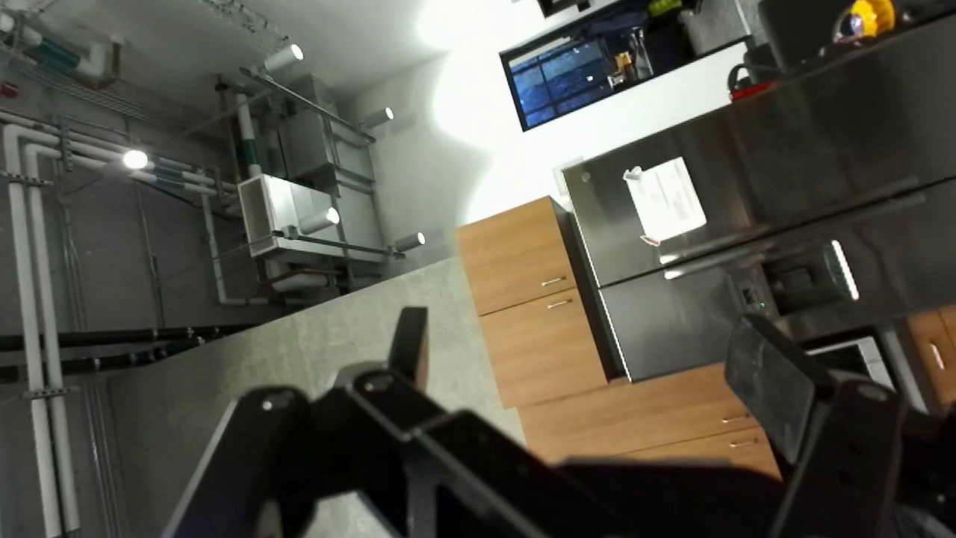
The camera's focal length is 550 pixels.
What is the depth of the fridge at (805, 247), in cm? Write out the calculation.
Real span ≈ 78.6 cm
Edge pixels: (759, 94), (831, 334)
Apparent span = √((831 − 759)² + (334 − 94)²) = 251 px
Distance from the camera = focal length × real span ÷ apparent span = 550 × 78.6 ÷ 251 = 172.2 cm
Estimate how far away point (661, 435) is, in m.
2.022
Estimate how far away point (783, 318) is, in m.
1.717
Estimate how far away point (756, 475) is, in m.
0.093
